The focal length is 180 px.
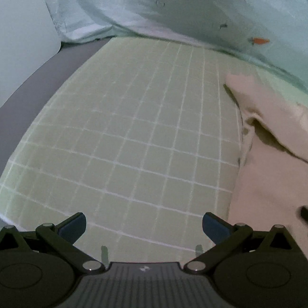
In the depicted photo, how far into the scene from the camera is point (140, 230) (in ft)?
0.641

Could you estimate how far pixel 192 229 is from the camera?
0.648 feet

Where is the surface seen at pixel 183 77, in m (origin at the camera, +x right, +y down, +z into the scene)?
(0.067, -0.173, 0.369)

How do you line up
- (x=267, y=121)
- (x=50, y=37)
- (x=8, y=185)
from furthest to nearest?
(x=50, y=37) > (x=267, y=121) > (x=8, y=185)

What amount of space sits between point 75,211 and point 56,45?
0.584m

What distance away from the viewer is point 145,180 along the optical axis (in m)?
0.232

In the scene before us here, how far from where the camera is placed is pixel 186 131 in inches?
11.06

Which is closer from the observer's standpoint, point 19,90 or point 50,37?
point 19,90

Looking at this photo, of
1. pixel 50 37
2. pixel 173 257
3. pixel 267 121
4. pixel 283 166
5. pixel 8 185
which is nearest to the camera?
pixel 173 257

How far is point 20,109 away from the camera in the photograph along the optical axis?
319mm

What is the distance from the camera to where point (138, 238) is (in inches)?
7.46

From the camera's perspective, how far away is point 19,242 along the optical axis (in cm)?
5.7

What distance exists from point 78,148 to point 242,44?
541mm

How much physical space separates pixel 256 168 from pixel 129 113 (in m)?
0.233

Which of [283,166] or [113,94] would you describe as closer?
[283,166]

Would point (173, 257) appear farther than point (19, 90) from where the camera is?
No

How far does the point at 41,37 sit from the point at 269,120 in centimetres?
69.4

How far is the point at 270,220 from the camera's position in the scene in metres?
0.202

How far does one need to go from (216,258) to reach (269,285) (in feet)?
0.087

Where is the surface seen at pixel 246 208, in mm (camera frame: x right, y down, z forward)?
(132, 74, 212)

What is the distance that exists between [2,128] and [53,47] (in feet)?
1.164

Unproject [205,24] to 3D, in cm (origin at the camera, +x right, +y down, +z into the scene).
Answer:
(16.0, -39.3, 40.5)

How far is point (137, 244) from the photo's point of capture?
0.611 feet
